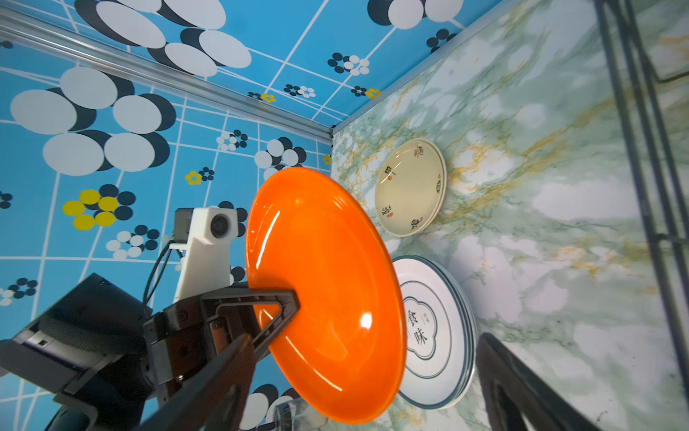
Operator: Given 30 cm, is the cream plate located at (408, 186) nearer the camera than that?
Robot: No
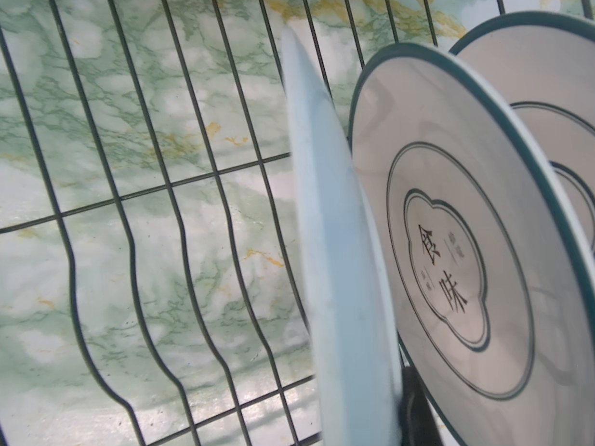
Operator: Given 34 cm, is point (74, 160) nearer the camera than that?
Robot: Yes
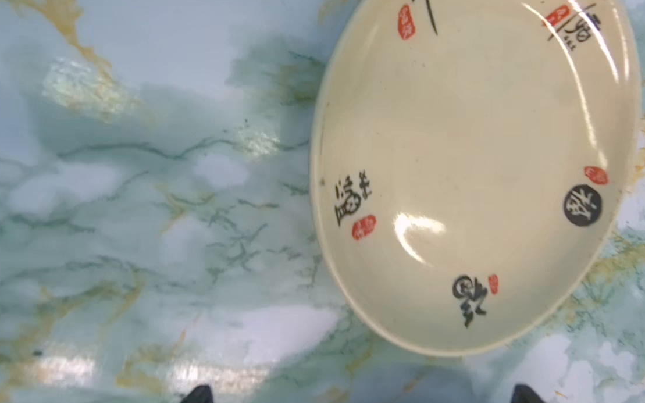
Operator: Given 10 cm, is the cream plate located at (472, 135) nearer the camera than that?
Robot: No
